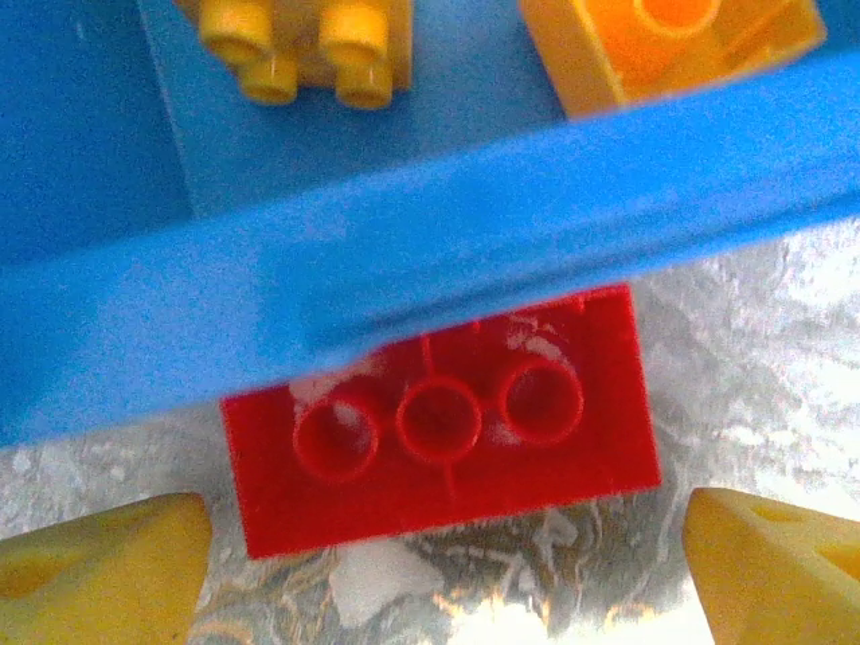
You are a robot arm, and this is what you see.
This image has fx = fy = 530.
From the middle of the image, which direction, left or right, should a sideways sweep go so that it reaches the border having never met the blue bin at pixel x=204, y=245?
a: right b: left
a
After spinning the image half a turn, is the blue bin at pixel x=204, y=245 on the right-hand side?
a: yes b: no
a
